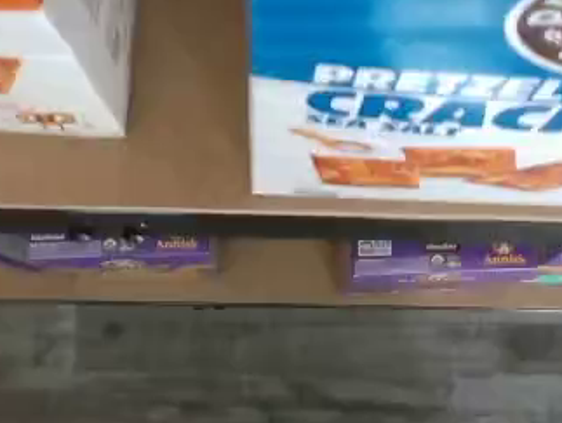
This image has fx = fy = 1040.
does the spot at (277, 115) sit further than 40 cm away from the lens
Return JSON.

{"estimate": false}

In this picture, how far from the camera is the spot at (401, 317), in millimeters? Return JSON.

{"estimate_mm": 1059}

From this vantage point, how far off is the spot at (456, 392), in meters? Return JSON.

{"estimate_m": 1.049}

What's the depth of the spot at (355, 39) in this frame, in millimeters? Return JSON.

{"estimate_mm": 181}

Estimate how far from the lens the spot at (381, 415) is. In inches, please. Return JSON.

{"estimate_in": 41.2}

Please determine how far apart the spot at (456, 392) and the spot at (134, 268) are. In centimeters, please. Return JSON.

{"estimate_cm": 36.9}

